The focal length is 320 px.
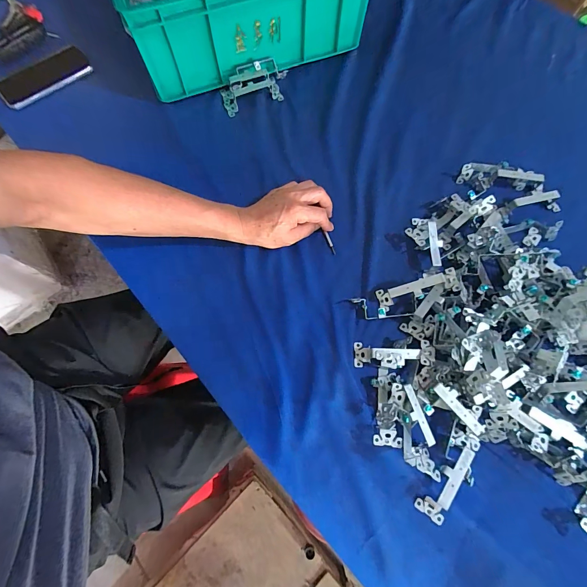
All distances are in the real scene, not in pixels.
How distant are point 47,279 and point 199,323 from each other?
1000 millimetres

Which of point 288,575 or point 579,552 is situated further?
point 288,575

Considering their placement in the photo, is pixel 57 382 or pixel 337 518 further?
pixel 57 382

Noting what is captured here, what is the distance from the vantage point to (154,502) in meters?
0.48

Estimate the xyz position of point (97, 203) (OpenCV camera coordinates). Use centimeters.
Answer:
(-21.6, -9.9, 34.9)

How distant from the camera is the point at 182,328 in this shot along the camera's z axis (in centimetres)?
44.1

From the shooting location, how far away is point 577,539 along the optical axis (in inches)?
14.21

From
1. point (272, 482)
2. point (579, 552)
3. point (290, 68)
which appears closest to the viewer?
point (579, 552)

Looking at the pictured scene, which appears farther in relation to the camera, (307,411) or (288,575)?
(288,575)

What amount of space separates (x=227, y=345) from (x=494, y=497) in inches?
14.50

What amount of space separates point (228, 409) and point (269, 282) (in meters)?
0.18

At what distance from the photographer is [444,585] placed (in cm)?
34.8

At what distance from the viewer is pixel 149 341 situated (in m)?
0.56

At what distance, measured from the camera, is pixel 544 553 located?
35.7 centimetres

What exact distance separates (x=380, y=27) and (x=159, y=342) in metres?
0.77

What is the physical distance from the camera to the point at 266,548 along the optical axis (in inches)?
33.64

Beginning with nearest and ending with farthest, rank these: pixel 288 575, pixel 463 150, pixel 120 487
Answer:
1. pixel 120 487
2. pixel 463 150
3. pixel 288 575

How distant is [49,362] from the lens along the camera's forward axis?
1.530 ft

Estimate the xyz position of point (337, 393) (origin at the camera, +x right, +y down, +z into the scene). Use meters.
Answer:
(0.057, 0.128, 0.406)

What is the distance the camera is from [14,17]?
2.059 feet

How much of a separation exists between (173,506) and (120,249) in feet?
1.35

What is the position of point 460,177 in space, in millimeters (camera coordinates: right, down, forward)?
(271, -187, 514)

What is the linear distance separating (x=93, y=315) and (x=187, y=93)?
43.2cm
